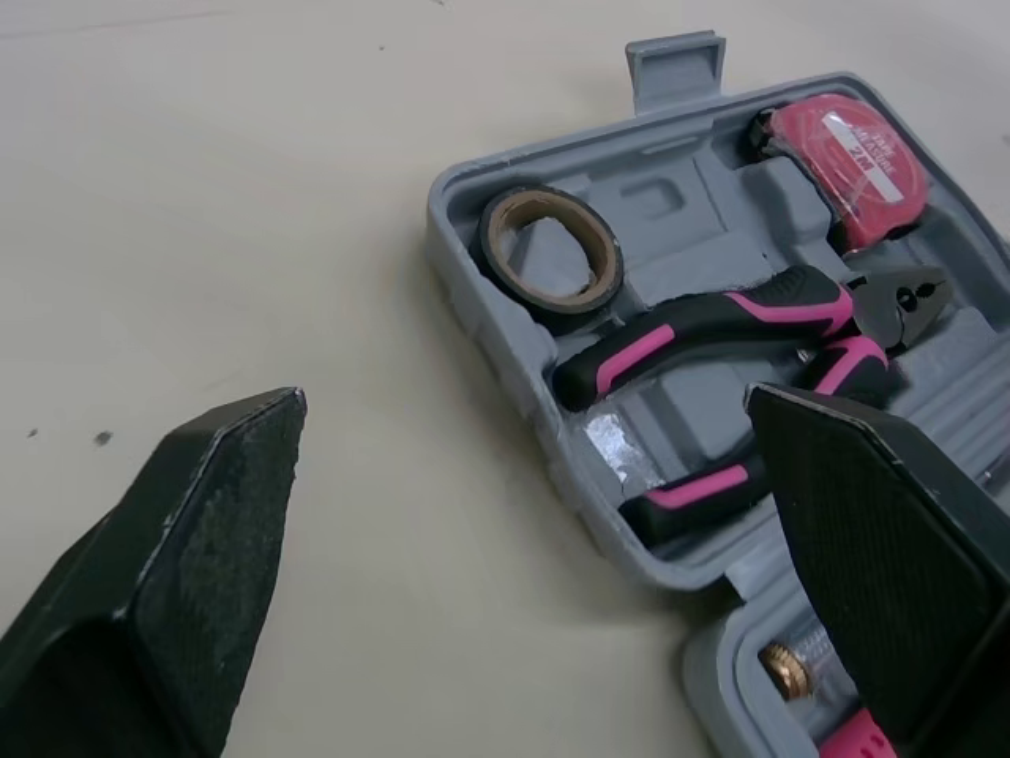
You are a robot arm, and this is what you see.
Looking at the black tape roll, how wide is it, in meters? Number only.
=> 0.044
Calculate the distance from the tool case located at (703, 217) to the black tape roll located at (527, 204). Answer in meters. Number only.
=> 0.064
